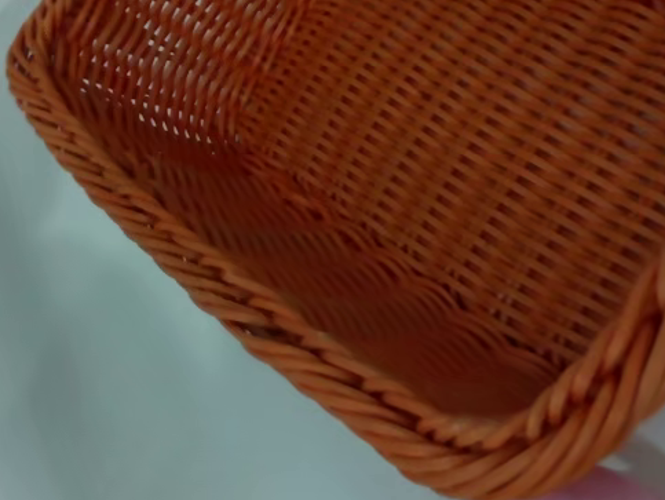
[request] Which one's nearer, the spot at pixel x=435, y=252 or the spot at pixel x=460, y=441? Answer in a sentence.
[reply] The spot at pixel x=460, y=441 is closer to the camera.
[request] How far is the basket near x=485, y=165 from me, looking through this camera (cm)? Tell me briefly.
[reply] Depth: 28.8 centimetres.
[request] Depth estimate for the spot at pixel x=444, y=250, please. Measure in cm. Tell me briefly.
[reply] Close to 28.4 centimetres.
[request] How much further from the lens than the spot at pixel x=653, y=168 is the spot at pixel x=138, y=10 (cm)? Answer in a sentence.
[reply] The spot at pixel x=138, y=10 is farther by 8.6 centimetres.
